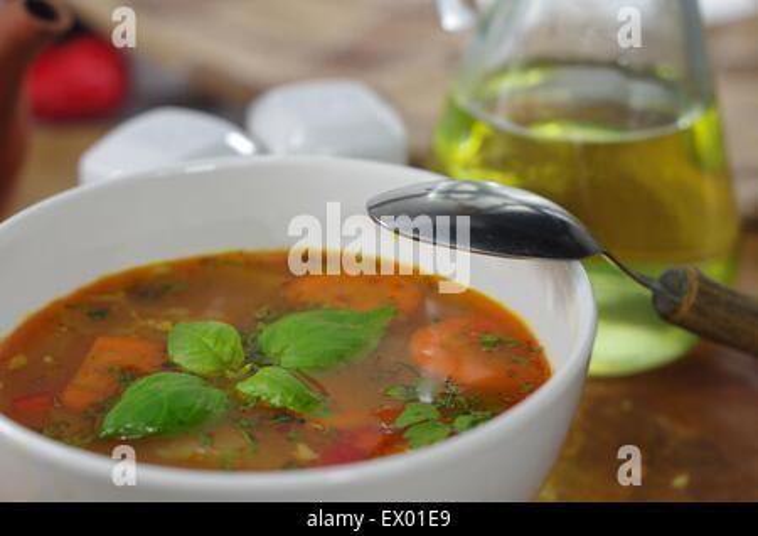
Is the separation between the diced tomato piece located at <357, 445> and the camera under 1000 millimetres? yes
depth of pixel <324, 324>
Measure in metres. 0.485 metres
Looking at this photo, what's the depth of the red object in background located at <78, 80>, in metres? 0.749 metres
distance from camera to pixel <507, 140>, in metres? 0.585 metres
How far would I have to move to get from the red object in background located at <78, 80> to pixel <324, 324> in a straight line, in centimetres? 29.5 centimetres
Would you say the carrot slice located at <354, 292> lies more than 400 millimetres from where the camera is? yes
